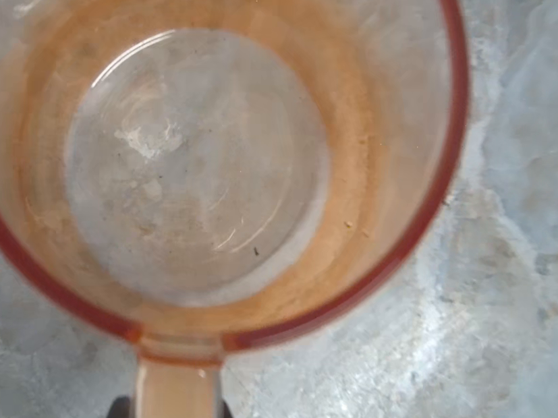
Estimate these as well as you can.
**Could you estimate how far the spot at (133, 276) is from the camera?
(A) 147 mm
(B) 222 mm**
(A) 147 mm

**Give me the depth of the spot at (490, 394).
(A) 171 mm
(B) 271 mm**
(A) 171 mm

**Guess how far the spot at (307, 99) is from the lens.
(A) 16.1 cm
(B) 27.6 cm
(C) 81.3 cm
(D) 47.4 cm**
(A) 16.1 cm

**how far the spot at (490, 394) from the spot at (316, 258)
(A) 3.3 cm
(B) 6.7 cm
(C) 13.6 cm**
(B) 6.7 cm

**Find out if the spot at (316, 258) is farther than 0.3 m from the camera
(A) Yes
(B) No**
(B) No

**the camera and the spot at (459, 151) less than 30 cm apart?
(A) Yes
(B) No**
(A) Yes

